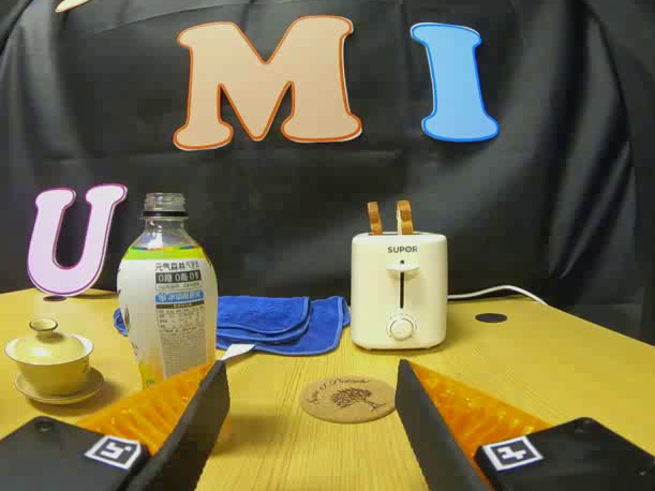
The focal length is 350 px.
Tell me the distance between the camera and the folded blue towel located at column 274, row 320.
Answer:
20.7 in
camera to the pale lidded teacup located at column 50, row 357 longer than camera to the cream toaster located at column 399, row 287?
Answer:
no
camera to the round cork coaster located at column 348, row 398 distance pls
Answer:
12.7 in
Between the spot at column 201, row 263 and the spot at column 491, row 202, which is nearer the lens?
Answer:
the spot at column 201, row 263
